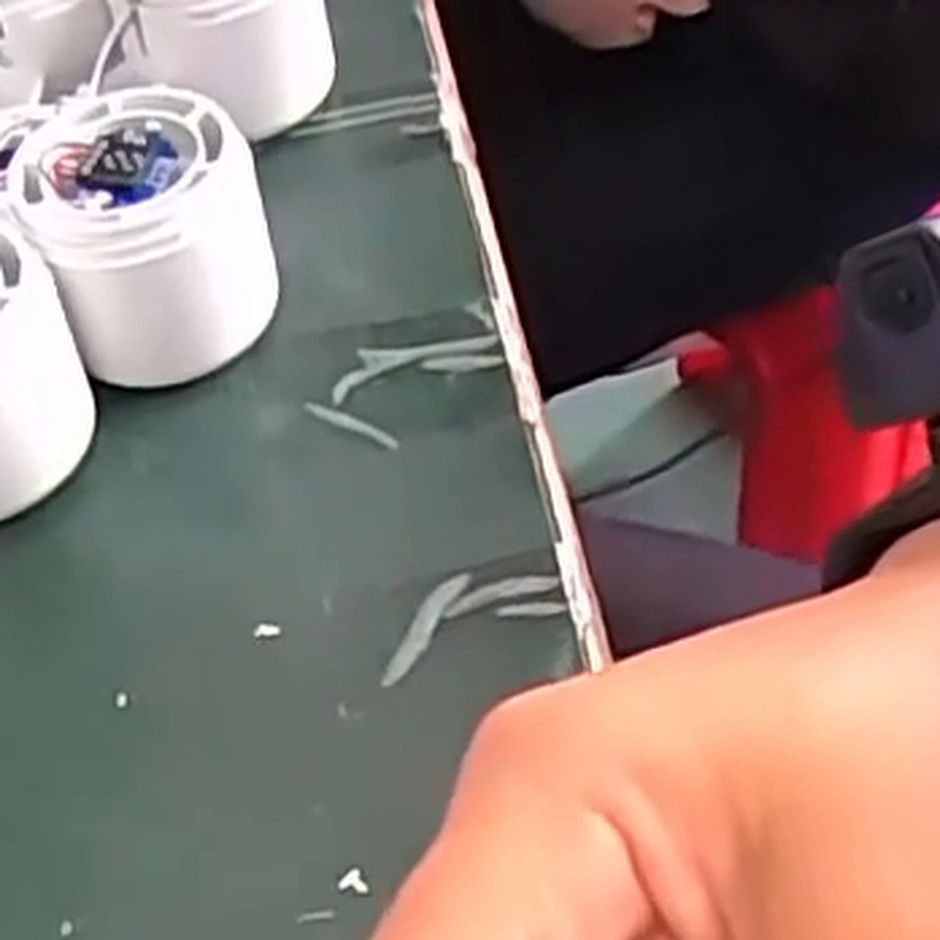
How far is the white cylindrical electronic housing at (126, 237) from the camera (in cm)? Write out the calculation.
Edges: (84, 97), (216, 372)
True span ≈ 7.4 cm
Span in pixels = √((216 - 84)² + (372 - 97)²) = 305 px
Focal length ≈ 1570 px
Distance from the camera = focal length · true span / span in pixels = 1570 · 7.4 / 305 = 38.1 cm
